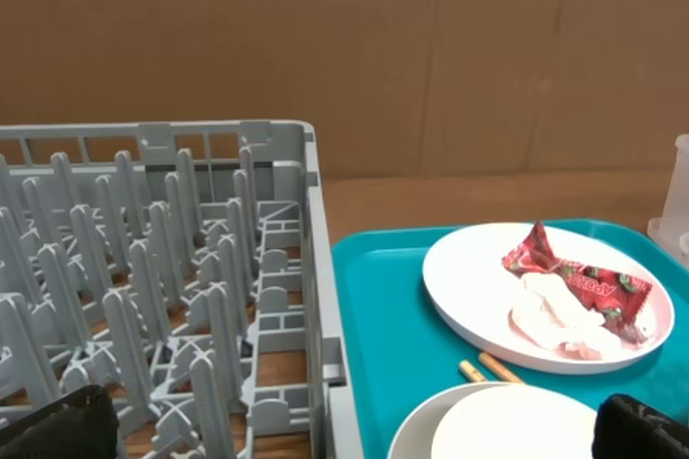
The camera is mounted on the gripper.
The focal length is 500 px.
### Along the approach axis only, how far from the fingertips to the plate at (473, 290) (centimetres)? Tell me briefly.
Around 26.9 cm forward.

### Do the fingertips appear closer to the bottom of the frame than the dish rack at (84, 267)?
Yes.

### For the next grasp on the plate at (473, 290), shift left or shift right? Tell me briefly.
From what I can see, right.

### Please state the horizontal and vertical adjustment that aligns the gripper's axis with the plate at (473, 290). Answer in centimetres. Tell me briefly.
You'd move 9.3 cm right and 14.1 cm down.

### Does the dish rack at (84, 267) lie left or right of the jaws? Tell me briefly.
Looks like left.

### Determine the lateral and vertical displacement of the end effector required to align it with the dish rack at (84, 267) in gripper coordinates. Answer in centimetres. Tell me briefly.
Move the gripper 19.8 cm left and 10.7 cm down.

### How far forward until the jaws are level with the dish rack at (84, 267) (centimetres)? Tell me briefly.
24.4 cm in the pointing direction.

